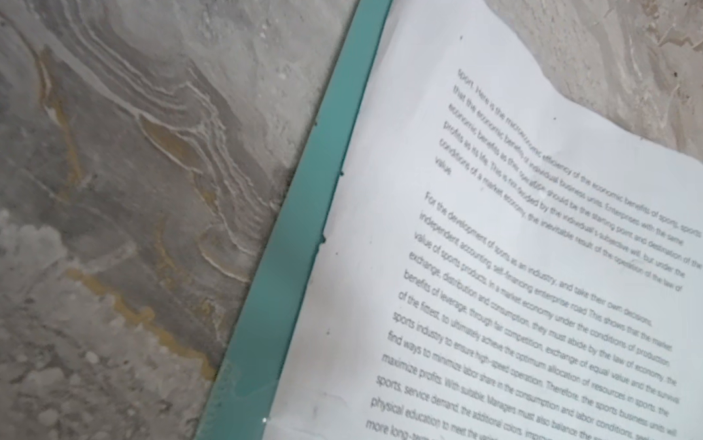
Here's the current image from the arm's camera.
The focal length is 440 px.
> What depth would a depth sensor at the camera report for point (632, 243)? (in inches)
8.8 inches.
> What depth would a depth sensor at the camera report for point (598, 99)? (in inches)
9.2 inches.
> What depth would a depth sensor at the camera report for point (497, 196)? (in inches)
6.8 inches.
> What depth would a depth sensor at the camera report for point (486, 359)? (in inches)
6.3 inches.
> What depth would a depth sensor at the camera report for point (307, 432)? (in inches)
4.5 inches.
